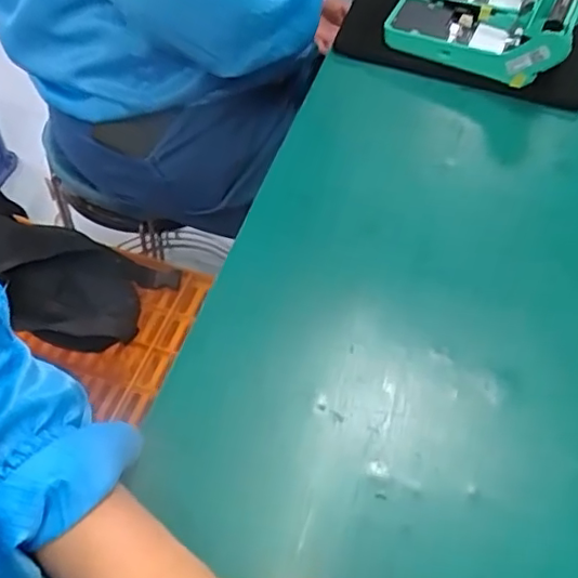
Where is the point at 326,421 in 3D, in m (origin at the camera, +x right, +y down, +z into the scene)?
(0.024, 0.086, 0.398)

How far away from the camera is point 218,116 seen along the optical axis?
750 millimetres

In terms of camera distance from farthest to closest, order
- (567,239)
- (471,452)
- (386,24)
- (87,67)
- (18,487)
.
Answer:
(87,67)
(386,24)
(567,239)
(471,452)
(18,487)

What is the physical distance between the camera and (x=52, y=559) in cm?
30.5

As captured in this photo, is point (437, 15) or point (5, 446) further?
point (437, 15)

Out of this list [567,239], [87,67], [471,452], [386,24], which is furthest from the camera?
[87,67]

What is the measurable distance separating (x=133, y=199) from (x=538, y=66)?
489 mm

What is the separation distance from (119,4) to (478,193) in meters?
0.385

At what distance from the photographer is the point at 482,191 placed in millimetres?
563

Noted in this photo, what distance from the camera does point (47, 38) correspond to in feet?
2.218

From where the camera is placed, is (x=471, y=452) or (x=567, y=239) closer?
(x=471, y=452)

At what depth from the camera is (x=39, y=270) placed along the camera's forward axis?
28.90 inches

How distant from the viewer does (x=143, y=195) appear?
77.4cm

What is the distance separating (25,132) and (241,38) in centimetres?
118.7

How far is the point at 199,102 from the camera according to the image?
2.387ft

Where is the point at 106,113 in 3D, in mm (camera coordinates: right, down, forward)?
(-210, -202, 727)

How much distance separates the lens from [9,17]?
0.689m

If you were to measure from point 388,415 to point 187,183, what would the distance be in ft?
1.441

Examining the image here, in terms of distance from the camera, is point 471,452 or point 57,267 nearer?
point 471,452

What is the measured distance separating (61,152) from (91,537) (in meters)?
0.644

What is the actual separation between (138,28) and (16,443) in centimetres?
45.7

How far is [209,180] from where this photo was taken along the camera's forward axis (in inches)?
29.64

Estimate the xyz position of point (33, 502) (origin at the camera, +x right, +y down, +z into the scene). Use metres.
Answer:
(-0.122, 0.102, 0.292)
